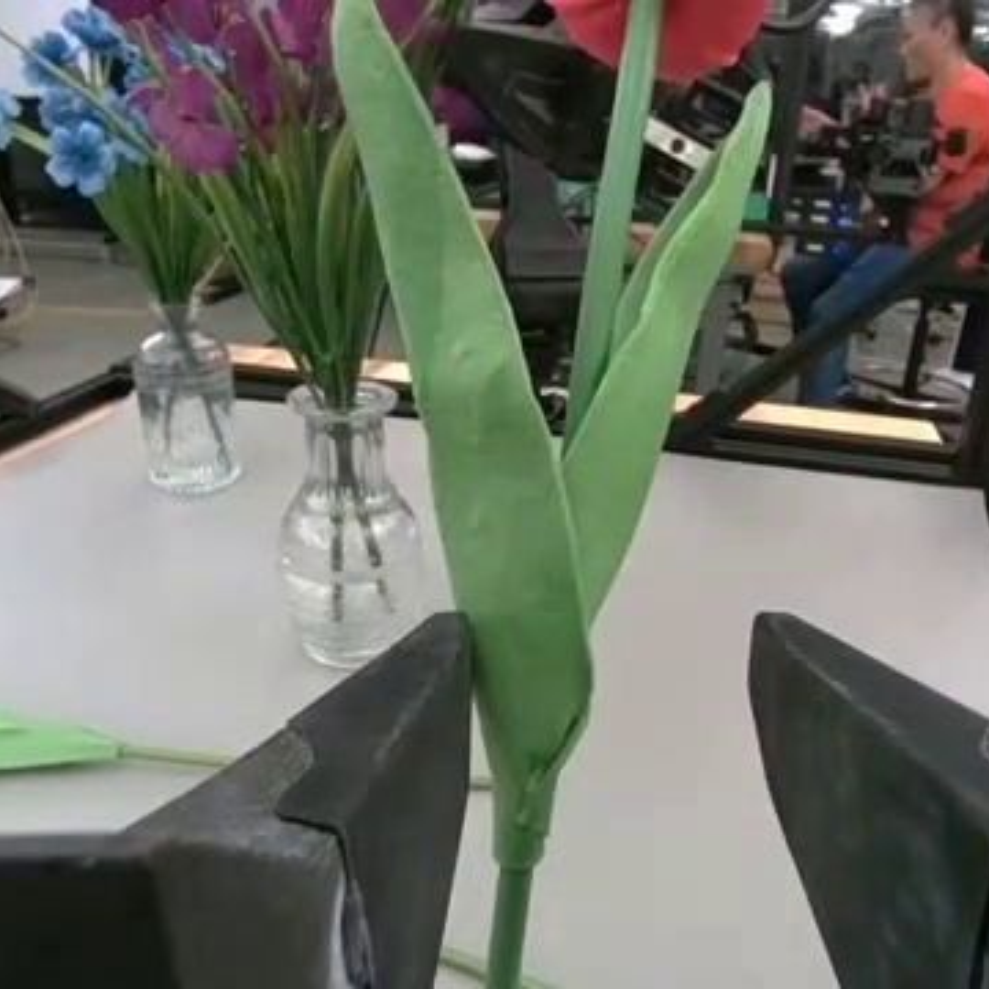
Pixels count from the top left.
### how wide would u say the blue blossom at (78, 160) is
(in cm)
3.7 cm

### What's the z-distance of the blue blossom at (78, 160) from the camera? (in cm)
50.3 cm

